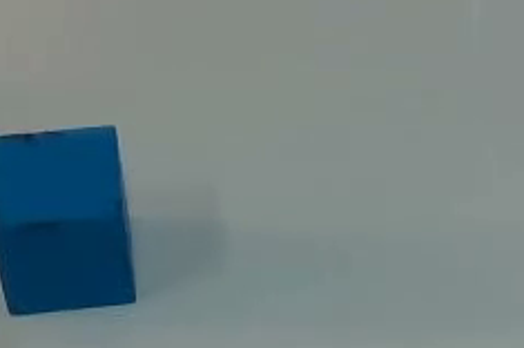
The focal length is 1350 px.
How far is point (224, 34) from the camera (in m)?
0.641
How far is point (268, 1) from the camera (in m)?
0.657
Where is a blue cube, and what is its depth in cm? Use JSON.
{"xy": [59, 217], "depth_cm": 49.1}
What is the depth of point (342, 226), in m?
0.555
